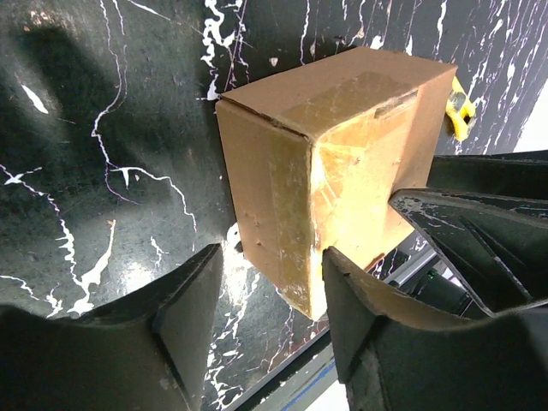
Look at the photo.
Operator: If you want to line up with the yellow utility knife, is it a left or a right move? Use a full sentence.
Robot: To grasp the yellow utility knife, the jaws have to slide right.
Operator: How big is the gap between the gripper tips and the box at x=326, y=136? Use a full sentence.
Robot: The straight-line distance between the gripper tips and the box is 5.8cm.
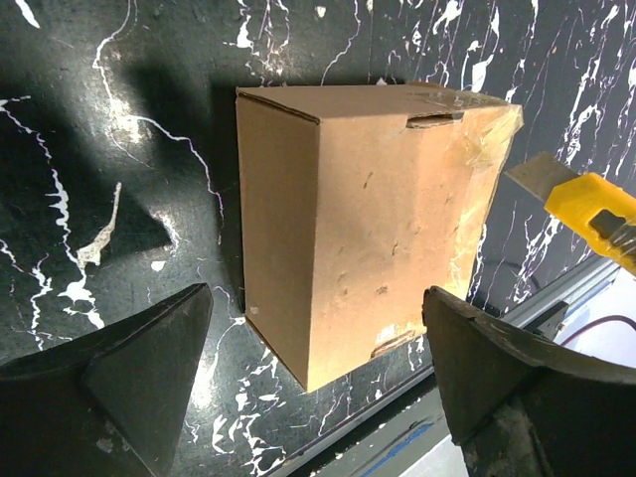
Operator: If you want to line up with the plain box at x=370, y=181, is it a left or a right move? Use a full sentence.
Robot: To grasp the plain box, the jaws have to slide right.
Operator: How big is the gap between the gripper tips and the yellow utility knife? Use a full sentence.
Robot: The straight-line distance between the gripper tips and the yellow utility knife is 11.2cm.
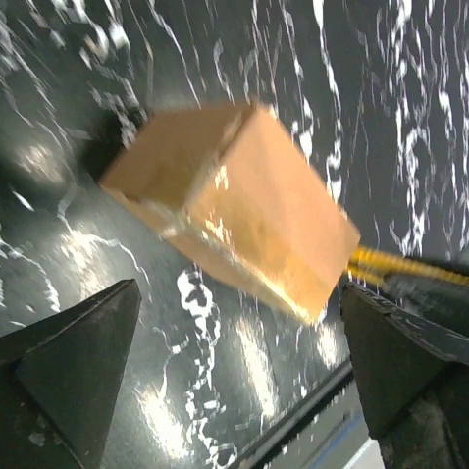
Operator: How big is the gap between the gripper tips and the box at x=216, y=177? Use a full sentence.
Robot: The straight-line distance between the gripper tips and the box is 4.7cm.
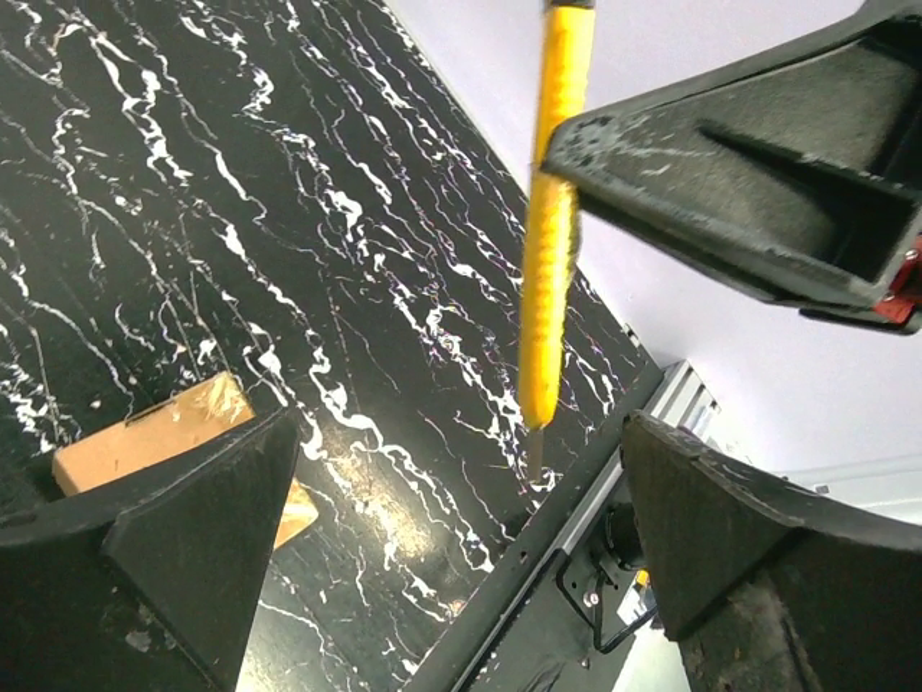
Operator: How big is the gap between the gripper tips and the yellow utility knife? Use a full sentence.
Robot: The straight-line distance between the gripper tips and the yellow utility knife is 5.8cm.
